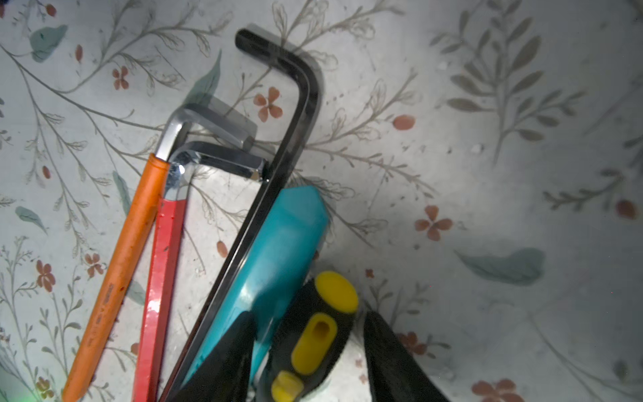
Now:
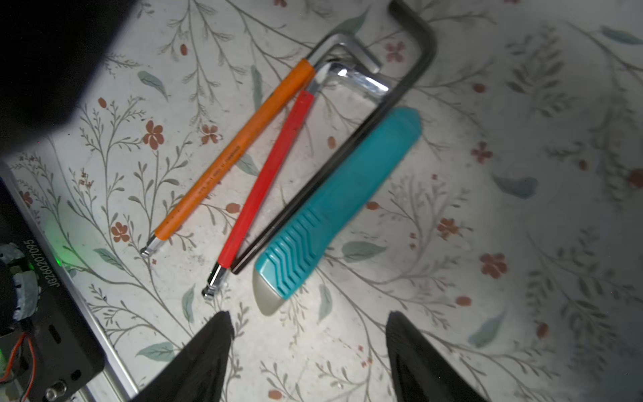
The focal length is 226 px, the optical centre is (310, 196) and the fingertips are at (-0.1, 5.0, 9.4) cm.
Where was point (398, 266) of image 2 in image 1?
out of view
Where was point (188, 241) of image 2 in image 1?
[105, 393]
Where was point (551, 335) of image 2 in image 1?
out of view
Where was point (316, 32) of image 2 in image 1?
[168, 109]
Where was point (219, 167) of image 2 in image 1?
[99, 312]
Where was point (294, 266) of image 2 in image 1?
out of view
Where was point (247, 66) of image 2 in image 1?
[109, 173]
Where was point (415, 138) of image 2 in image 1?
[325, 223]
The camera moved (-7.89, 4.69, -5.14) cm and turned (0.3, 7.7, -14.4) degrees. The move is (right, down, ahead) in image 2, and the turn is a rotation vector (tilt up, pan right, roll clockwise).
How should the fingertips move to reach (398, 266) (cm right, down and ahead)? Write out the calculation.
Same point in image 1: out of view, so can't triangulate
Estimated depth ≈ 15.4 cm
Right of the camera ≈ 6.0 cm
Down from the camera ≈ 4.5 cm
From the fingertips = (right, down, depth) − fingertips = (6.0, 4.5, 15.4) − (-0.1, 5.0, 9.4) = (6.1, -0.5, 6.0) cm
Between the fingers? no
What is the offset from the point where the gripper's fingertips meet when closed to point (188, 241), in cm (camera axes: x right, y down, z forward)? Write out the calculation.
Same point in image 1: (105, 393)
Lens distortion: small
Without the rotation = (105, 393) rotated by (-0.3, -7.7, 14.4) degrees = (-13, 357)
Parallax in x = -13 − 188 = -201 px
Pixels from centre = -13 − 310 = -323 px
Depth = (focal length × move right − pixels from centre × move ahead) / parallax = (226 × (-7.89) − (-323) × (-5.14)) / (-201) = (-1783.14 − 1660.22) / (-201) = -3443.36 / (-201) = 17.1 cm
Right of the camera ≈ -9.2 cm
Down from the camera ≈ 3.2 cm
From the fingertips = (right, down, depth) − fingertips = (-9.2, 3.2, 17.1) − (-0.1, 5.0, 9.4) = (-9.1, -1.8, 7.7) cm
Between the fingers? no
